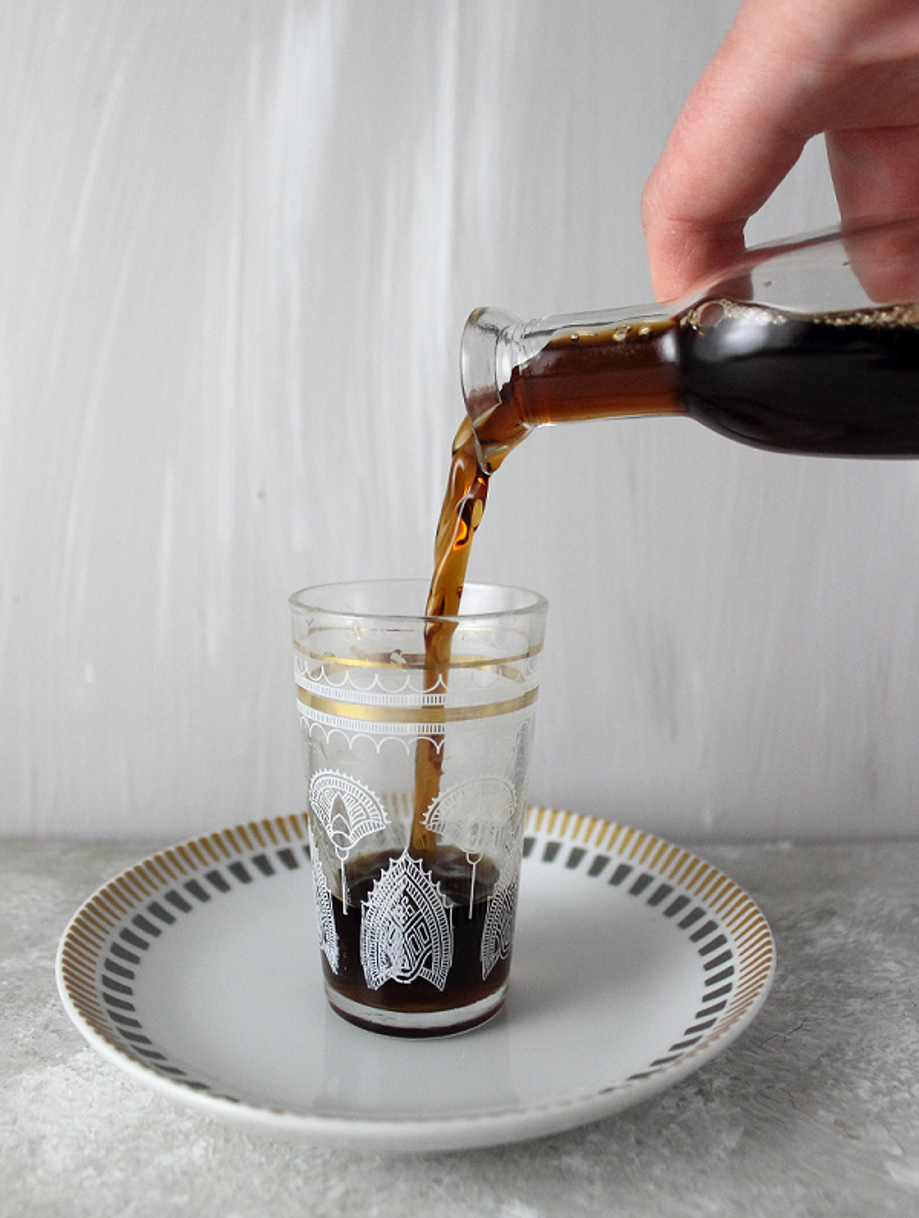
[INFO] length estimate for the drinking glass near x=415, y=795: 105 millimeters
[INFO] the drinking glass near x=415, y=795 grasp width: 50 millimeters
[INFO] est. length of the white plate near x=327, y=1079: 169 millimeters
